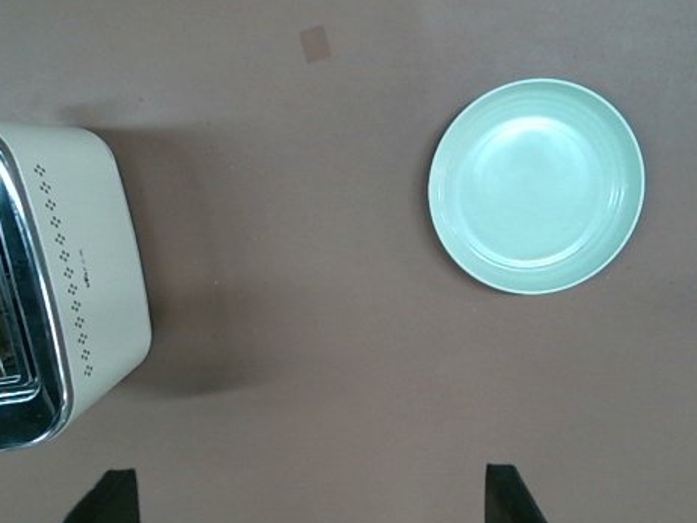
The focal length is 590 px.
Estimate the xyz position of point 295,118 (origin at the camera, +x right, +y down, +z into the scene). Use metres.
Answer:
(-0.051, -0.138, 0.564)

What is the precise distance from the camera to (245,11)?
1.799 feet

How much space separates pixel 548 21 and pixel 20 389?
0.543 meters

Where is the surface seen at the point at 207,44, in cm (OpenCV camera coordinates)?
(-13.4, -20.7, 55.6)

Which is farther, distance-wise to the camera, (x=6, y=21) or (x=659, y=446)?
(x=659, y=446)

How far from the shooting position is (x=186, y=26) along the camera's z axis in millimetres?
554

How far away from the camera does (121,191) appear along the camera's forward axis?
566 millimetres

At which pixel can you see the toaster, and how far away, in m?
[74,269], 0.460 m

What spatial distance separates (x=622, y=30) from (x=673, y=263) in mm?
228

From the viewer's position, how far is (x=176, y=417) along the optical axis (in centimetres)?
62.7

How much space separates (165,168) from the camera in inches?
22.80

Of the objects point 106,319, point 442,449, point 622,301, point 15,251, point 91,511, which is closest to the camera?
point 91,511

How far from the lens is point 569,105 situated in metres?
0.538

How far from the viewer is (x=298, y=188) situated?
576mm

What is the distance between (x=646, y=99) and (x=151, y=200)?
487 millimetres

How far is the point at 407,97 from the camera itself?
1.823 feet

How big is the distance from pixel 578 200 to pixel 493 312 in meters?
0.136
